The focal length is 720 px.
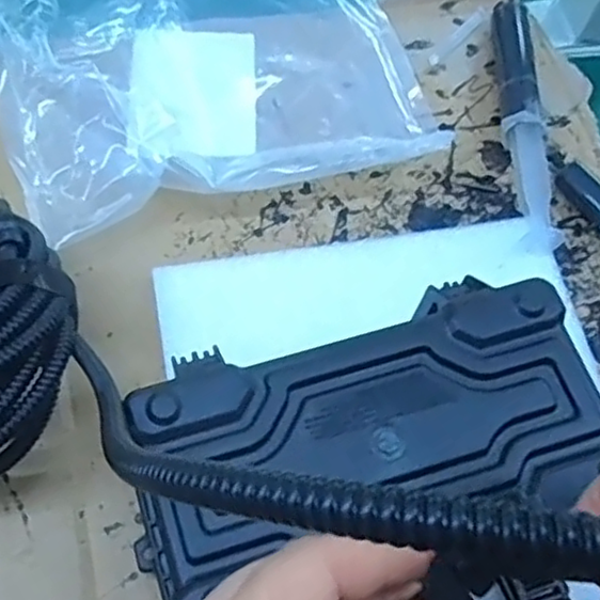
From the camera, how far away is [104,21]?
408mm

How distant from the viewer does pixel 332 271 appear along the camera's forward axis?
0.353 meters

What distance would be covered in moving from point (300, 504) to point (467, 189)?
0.761 feet

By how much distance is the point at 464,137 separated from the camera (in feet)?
1.355

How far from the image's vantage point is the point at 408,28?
45.1cm

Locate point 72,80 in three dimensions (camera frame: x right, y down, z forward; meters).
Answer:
(-0.114, -0.109, 0.359)

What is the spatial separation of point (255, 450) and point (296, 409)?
20 mm

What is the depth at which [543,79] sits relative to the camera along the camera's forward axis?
438 mm

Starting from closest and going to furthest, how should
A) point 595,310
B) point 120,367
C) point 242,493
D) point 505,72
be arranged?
point 242,493 < point 120,367 < point 595,310 < point 505,72

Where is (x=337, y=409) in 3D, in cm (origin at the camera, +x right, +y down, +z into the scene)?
(1.3, 3.7, 24.0)

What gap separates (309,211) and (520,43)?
162 mm

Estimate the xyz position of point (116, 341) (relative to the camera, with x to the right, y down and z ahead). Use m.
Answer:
(-0.088, 0.020, 0.339)

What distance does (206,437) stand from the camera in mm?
232

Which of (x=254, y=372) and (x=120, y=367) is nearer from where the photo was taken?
(x=254, y=372)

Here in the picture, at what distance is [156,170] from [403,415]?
6.99 inches

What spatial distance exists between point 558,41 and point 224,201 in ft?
0.778

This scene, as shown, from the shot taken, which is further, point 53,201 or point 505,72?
point 505,72

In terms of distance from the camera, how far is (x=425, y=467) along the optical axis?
0.770 ft

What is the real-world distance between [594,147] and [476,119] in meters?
0.067

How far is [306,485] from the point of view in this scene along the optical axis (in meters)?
0.227

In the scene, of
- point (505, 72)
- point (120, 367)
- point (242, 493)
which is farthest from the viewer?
point (505, 72)

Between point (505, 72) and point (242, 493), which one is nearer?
point (242, 493)

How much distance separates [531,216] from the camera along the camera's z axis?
0.372 metres
